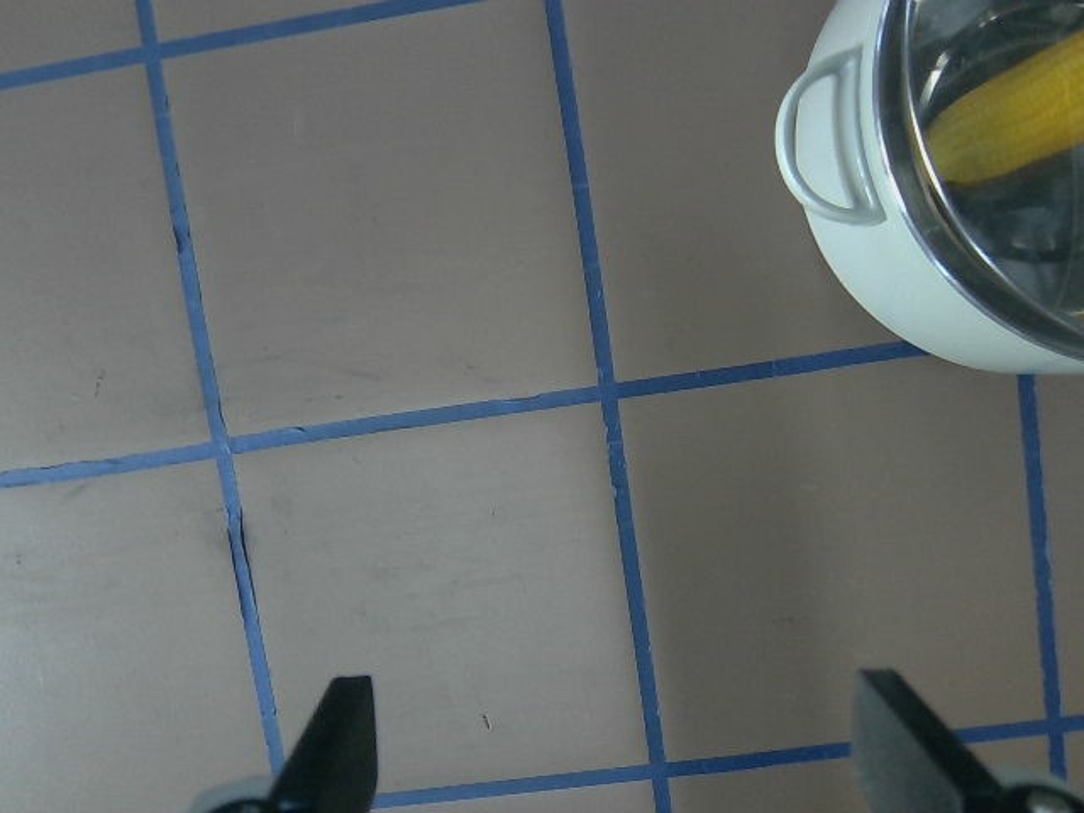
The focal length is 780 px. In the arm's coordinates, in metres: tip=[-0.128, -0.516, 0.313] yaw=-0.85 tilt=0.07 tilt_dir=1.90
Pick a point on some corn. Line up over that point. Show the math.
Corn: at (1018, 119)
Where the gripper would land: (602, 464)
Gap right in the picture ≈ 0.191 m
Gap up in the picture ≈ 0.172 m
Picture right, in the arm's axes = (cos(yaw), sin(yaw)) = (cos(-0.85), sin(-0.85)) = (0.660, -0.751)
Picture up, in the arm's axes = (-sin(yaw), cos(yaw)) = (0.751, 0.660)
Move = gap right · picture right + gap up · picture up = 0.191 · (0.660, -0.751) + 0.172 · (0.751, 0.660) = (0.255, -0.030) m
New position = tip + move = (-0.128, -0.516) + (0.255, -0.030) = (0.127, -0.546) m
Length of the move = √(0.255² + (-0.030)²) = 0.257 m
Lined up to begin with (within 0.02 m)? 0.257 ≥ 0.02, so no
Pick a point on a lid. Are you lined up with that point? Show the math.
Lid: at (979, 77)
Where the gripper would land: (602, 464)
Gap right in the picture ≈ 0.184 m
Gap up in the picture ≈ 0.199 m
Picture right, in the arm's axes = (cos(yaw), sin(yaw)) = (cos(-0.85), sin(-0.85)) = (0.660, -0.751)
Picture up, in the arm's axes = (-sin(yaw), cos(yaw)) = (0.751, 0.660)
Move = gap right · picture right + gap up · picture up = 0.184 · (0.660, -0.751) + 0.199 · (0.751, 0.660) = (0.271, -0.007) m
New position = tip + move = (-0.128, -0.516) + (0.271, -0.007) = (0.143, -0.523) m
Length of the move = √(0.271² + (-0.007)²) = 0.271 m
Lined up (within 0.02 m)? 0.271 ≥ 0.02, so no
